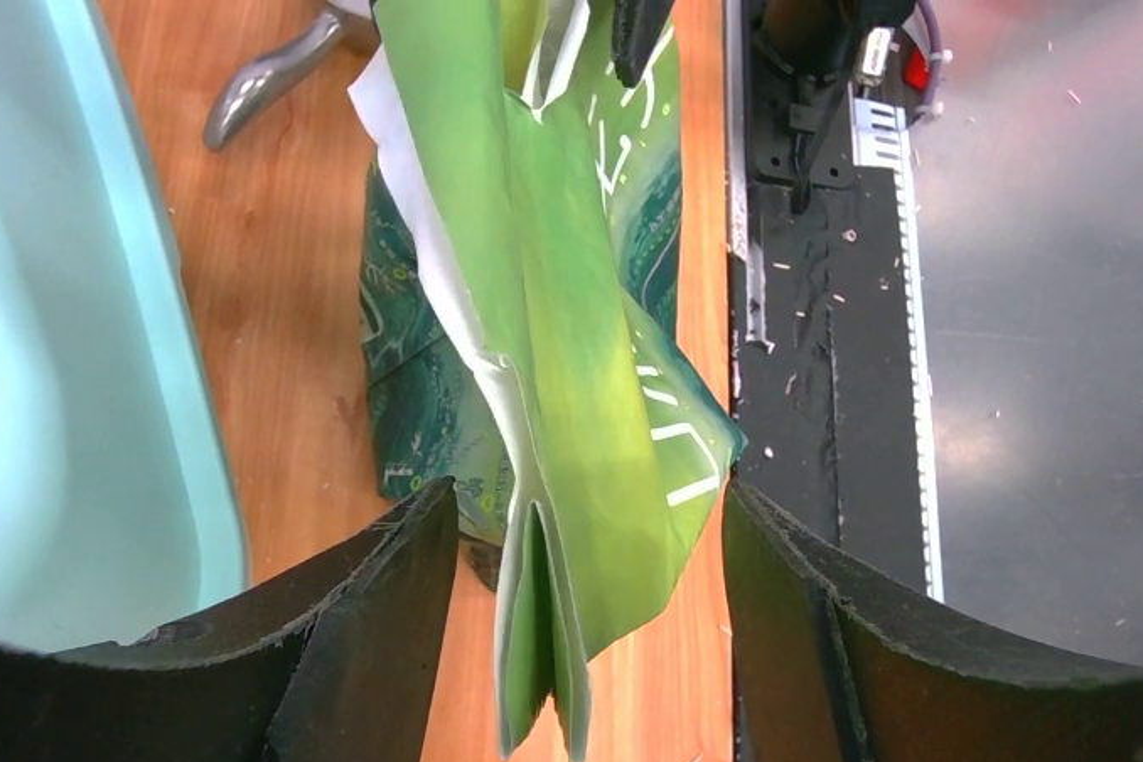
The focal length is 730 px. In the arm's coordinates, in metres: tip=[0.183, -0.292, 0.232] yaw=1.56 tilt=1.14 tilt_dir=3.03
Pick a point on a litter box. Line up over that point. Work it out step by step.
Litter box: pixel (88, 547)
Going straight down, the gripper lands at: (586, 497)
Offset right in the image ≈ -0.118 m
Offset up in the image ≈ -0.009 m
Image right, in the arm's axes = (cos(yaw), sin(yaw)) = (cos(1.56), sin(1.56)) = (0.011, 1.000)
Image up, in the arm's axes = (-sin(yaw), cos(yaw)) = (-1.000, 0.011)
Move = offset right * image right + offset up * image up = -0.118 * (0.011, 1.000) + (-0.009) * (-1.000, 0.011) = (0.008, -0.118) m
Goal = tip + move = (0.183, -0.292) + (0.008, -0.118) = (0.191, -0.410) m
Distance to move = sqrt(0.008^2 + (-0.118)^2) = 0.118 m
Lined up already (within 0.02 m)? 0.118 >= 0.02, so no
